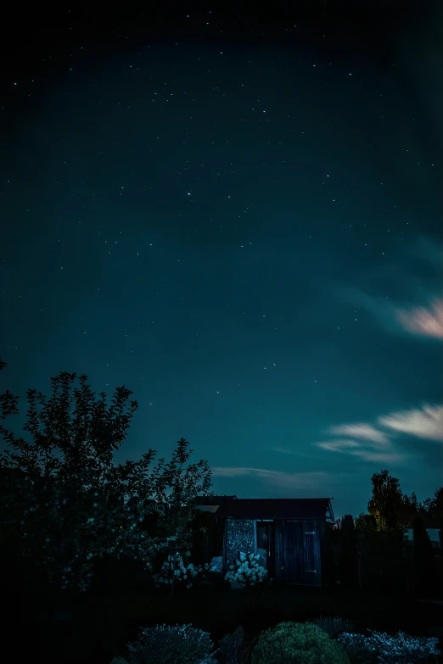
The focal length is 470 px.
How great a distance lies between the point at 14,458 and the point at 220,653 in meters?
5.12

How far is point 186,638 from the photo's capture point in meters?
8.64

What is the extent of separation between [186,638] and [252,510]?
1855 centimetres

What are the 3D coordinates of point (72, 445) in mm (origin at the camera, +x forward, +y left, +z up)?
(8906, 2813, -2148)

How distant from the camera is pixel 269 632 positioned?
8258 millimetres

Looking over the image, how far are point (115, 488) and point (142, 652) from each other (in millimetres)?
2807

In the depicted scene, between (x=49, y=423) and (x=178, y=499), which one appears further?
(x=178, y=499)

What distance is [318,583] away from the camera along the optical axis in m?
24.5

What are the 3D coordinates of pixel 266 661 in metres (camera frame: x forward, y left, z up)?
(7.43, -0.72, -5.19)

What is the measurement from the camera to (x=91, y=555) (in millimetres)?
7734

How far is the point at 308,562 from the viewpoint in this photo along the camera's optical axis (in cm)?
2495

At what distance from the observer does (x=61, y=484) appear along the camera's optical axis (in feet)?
25.5

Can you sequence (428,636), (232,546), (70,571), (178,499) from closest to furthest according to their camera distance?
(70,571) < (428,636) < (178,499) < (232,546)

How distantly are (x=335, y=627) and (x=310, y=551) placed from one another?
1553 cm

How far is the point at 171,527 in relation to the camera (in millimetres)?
14719

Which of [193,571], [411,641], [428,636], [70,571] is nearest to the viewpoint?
[70,571]

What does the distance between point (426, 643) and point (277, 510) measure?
57.3 ft

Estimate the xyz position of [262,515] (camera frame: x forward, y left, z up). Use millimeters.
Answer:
(25812, -2253, -10034)

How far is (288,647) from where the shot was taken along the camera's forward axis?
7570 millimetres

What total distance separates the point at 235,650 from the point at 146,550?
2.33m

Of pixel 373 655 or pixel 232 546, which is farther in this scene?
pixel 232 546

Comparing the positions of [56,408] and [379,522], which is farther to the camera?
[379,522]

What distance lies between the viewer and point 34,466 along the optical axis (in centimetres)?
844
